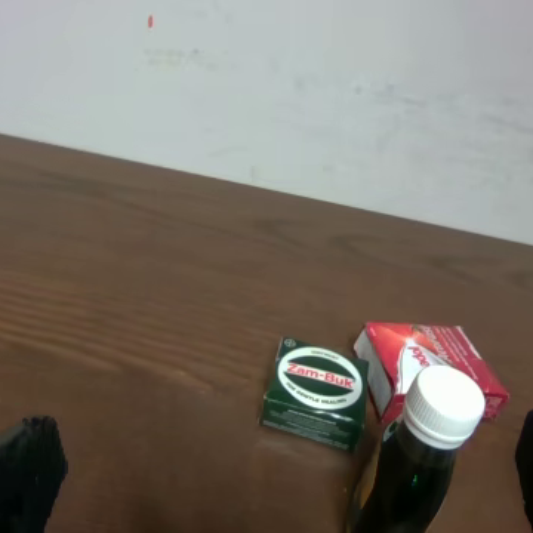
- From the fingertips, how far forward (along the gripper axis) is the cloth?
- Cloth not found
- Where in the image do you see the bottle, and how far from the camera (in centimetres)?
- (430, 444), 19.3 centimetres
